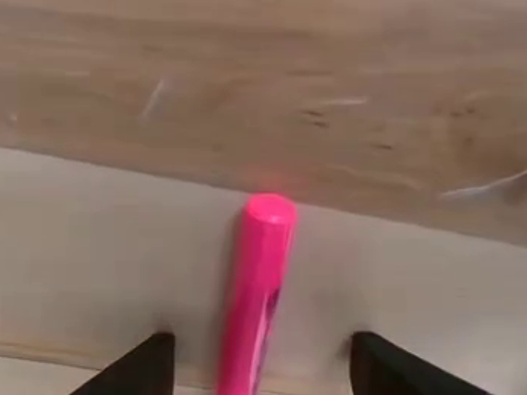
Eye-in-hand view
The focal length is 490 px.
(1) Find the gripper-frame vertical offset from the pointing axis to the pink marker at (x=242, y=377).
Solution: 3 mm down
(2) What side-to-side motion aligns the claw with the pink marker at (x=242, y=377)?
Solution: 6 mm to the left
